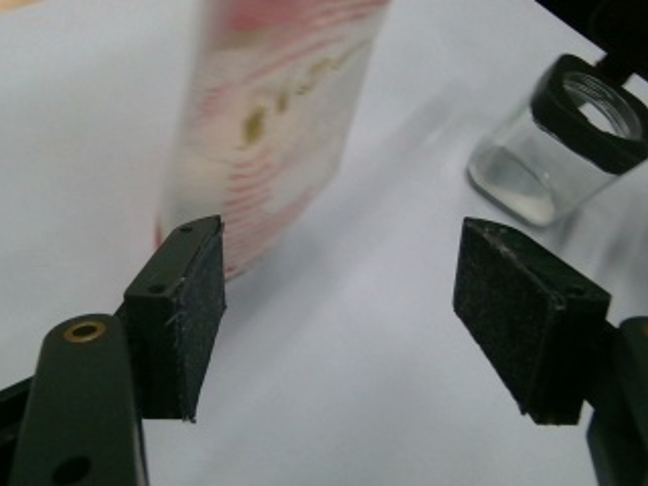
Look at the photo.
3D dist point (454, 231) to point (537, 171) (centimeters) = 6
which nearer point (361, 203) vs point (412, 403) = point (412, 403)
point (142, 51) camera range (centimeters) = 28
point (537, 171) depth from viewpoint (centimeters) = 29
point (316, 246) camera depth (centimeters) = 25
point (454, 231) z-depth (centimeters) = 30
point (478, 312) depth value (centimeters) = 10
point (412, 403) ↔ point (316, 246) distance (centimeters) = 10
